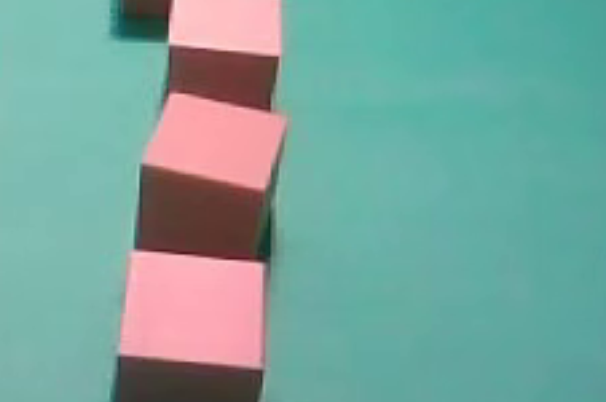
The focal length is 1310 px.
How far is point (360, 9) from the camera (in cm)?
42.9
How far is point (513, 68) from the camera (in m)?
0.411
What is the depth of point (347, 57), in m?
0.406
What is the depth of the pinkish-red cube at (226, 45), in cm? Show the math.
Actual size ≈ 2.9 cm
Edge pixels: (170, 40), (280, 51)
Size in the image = √((280 - 170)² + (51 - 40)²) = 111 px
Distance = focal length × actual size / size in the image = 1310 × 2.9 / 111 = 34.2 cm
